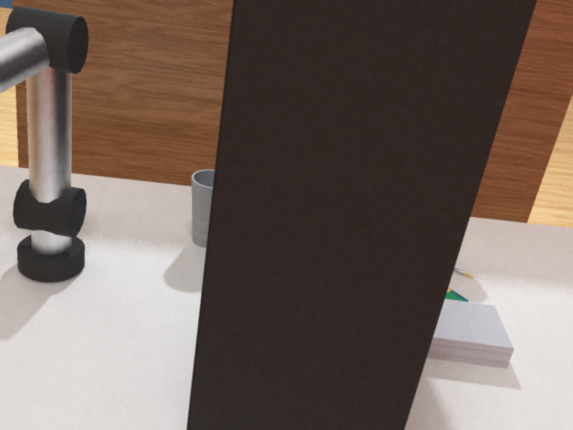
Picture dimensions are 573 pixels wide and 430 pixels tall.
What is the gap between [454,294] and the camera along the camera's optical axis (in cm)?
101.8

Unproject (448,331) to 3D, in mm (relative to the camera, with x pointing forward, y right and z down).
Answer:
(870, 212, 152)

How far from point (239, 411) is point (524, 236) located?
2.661 ft

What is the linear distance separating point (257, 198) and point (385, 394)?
215mm

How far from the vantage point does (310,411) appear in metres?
0.60

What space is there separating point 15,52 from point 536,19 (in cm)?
106.6

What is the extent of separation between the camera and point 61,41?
0.75m

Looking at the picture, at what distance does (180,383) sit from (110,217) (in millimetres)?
402

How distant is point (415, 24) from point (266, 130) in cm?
12.7

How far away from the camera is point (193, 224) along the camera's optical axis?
3.370 ft

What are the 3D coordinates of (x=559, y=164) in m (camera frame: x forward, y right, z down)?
(3.759, 1.540, -0.285)

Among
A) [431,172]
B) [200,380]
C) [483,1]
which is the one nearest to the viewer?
[483,1]

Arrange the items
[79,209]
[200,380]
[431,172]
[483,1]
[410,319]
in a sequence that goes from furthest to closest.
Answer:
[79,209] → [200,380] → [410,319] → [431,172] → [483,1]

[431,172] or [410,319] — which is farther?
[410,319]

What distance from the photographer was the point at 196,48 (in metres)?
1.36

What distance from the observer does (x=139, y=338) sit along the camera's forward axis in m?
0.82

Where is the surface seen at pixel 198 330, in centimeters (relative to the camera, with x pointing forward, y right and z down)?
(58.2, -7.7, 10.1)

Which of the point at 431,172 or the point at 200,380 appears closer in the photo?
the point at 431,172

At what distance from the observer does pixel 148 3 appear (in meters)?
1.31

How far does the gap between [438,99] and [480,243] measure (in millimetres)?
776

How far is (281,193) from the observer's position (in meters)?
0.51

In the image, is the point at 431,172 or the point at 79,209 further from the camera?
the point at 79,209

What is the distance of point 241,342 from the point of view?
0.57 meters
